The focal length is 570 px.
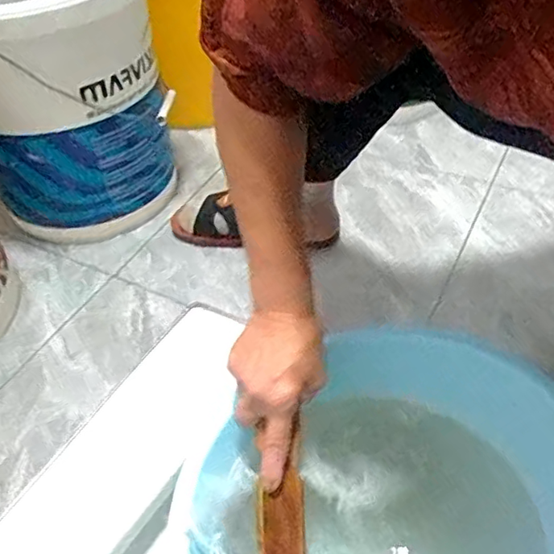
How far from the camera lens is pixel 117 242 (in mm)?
802

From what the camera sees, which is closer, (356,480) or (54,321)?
(356,480)

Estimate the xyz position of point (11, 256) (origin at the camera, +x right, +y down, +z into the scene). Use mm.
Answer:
(-348, -25, 751)

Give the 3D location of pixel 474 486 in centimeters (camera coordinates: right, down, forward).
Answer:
(16.9, 18.0, 47.7)

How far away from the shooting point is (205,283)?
746 millimetres

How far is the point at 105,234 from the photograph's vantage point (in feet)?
2.644

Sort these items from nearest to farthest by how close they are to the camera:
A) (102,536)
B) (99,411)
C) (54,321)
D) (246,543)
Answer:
(246,543) < (102,536) < (99,411) < (54,321)

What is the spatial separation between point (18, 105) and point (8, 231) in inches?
7.22

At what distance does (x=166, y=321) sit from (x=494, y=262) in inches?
17.12

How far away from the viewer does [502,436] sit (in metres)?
0.487

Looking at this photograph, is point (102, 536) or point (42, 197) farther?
point (42, 197)

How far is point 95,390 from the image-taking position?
2.092 ft

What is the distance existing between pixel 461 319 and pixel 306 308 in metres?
0.294

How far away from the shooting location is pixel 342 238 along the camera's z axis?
0.784 m

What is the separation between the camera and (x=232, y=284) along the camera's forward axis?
2.431 feet

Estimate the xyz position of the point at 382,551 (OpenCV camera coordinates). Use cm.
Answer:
(8.6, 22.5, 45.5)

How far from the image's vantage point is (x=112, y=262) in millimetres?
774

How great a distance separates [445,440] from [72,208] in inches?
21.52

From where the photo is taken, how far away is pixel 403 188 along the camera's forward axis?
862 mm

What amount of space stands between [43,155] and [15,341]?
0.743 feet

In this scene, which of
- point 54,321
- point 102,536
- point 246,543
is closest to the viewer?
point 246,543

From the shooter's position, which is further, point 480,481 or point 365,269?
point 365,269

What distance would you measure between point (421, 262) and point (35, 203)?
1.666 feet
